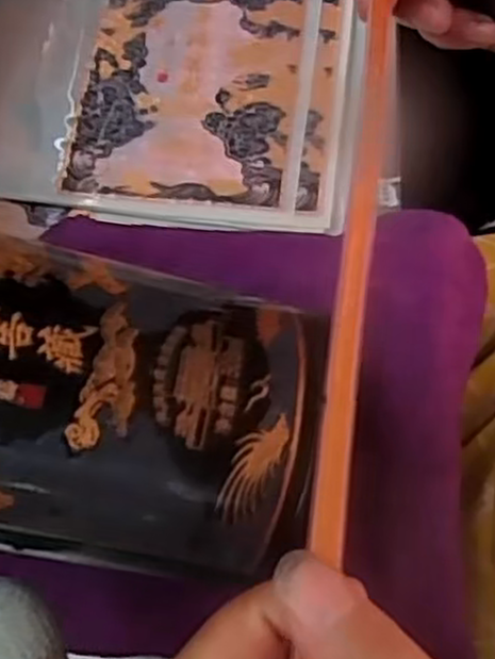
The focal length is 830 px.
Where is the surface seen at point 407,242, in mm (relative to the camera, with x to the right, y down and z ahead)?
(57, -32, 295)

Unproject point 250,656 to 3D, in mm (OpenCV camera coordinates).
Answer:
(1, 68, 184)

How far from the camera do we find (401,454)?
0.859 feet

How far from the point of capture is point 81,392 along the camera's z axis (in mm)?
193

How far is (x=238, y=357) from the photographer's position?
20.8 cm

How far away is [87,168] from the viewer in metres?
0.352

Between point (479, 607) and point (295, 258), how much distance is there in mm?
162

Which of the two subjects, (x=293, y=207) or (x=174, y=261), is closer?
(x=174, y=261)

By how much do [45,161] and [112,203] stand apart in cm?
3.7

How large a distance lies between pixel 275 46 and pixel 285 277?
13.6 centimetres

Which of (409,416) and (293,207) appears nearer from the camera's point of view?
(409,416)

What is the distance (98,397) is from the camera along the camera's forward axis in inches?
7.65

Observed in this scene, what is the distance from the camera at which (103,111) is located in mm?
362

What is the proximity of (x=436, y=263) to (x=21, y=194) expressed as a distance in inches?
6.97

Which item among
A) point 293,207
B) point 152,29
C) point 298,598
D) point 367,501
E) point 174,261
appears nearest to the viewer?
point 298,598

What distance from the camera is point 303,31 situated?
370 mm

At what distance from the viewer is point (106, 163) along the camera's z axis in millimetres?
353

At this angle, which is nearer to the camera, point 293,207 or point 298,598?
point 298,598

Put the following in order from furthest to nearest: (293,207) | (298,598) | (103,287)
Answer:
(293,207), (103,287), (298,598)

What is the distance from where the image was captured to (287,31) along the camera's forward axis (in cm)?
37.0

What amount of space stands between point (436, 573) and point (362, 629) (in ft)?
0.297

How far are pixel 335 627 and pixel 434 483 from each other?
0.317 ft

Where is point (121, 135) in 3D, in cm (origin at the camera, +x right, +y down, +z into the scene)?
(-5.5, -8.6, 35.7)
